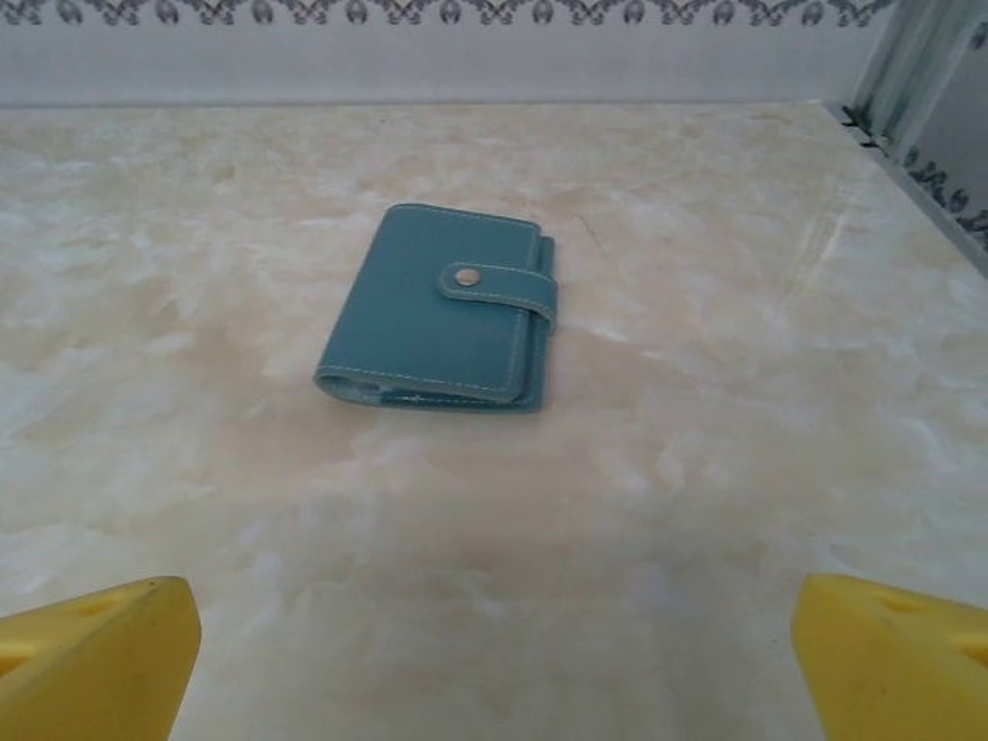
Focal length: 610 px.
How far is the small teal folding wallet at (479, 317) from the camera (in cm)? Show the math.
Real size: about 8.0 cm
Edges: (349, 297), (552, 329)
Size in pixels = sqrt((552 - 349)^2 + (329 - 297)^2) = 206 px
Distance from the camera = focal length * real size / size in pixels = 610 * 8.0 / 206 = 23.7 cm
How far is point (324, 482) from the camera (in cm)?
19.9
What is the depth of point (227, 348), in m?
0.24
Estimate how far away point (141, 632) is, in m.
0.08
